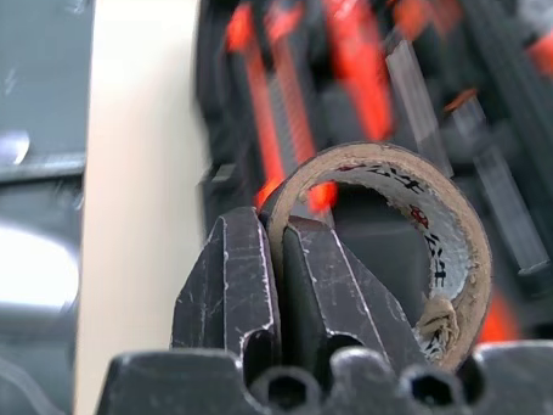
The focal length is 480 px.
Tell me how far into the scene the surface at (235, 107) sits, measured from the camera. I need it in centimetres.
approx. 21.8cm
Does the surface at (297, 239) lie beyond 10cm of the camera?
no
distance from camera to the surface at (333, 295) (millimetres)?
approx. 66mm
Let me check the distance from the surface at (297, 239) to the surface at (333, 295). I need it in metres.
approx. 0.014m
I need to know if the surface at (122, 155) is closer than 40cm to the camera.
yes
